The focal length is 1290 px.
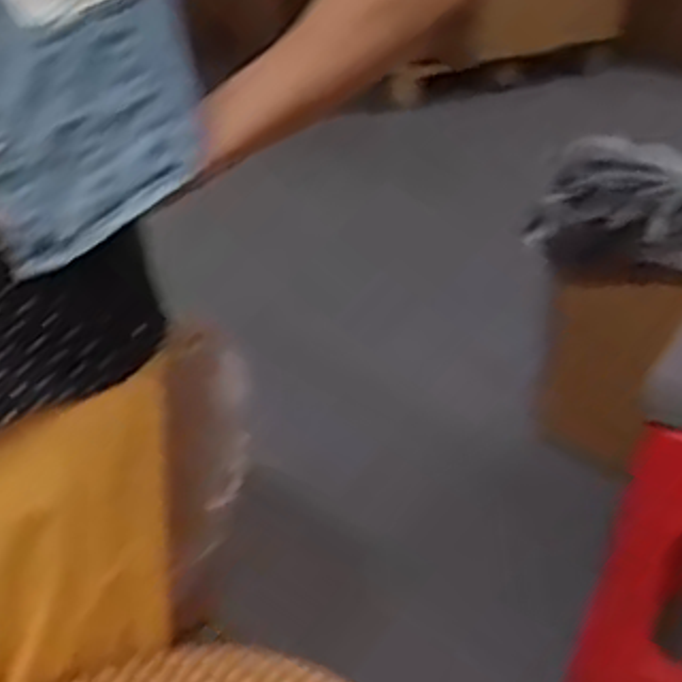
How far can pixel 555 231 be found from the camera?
2.09 metres

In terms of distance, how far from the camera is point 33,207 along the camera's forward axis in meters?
0.86

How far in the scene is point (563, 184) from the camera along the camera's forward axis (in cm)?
205.9

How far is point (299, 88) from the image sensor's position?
39.93 inches

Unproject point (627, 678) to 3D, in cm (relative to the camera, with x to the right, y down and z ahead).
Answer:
(34.5, 40.6, 156.9)

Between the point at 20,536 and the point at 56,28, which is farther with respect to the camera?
the point at 20,536

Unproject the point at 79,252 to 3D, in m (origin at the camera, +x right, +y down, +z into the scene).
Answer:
(-0.166, -0.056, 0.823)

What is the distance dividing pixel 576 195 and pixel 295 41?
1.18m

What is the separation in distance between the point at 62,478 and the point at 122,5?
31.6 centimetres

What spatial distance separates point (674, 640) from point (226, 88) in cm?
86.1

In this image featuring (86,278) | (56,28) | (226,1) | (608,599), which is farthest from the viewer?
(608,599)

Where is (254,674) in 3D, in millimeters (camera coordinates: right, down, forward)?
(-65, 251, 986)

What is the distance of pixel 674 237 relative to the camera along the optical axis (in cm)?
209.1

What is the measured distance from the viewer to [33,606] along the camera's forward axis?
937 mm

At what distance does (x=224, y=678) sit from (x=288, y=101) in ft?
1.49

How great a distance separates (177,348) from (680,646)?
2.335 ft

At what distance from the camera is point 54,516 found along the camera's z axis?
0.89m

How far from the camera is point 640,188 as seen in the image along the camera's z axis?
205.1cm

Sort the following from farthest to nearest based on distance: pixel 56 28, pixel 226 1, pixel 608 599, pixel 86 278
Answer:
pixel 608 599 → pixel 226 1 → pixel 86 278 → pixel 56 28

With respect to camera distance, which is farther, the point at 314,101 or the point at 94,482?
the point at 314,101

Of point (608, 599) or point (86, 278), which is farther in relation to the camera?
point (608, 599)

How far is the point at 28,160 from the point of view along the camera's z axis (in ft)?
2.64

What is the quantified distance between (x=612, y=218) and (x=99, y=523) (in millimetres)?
1346
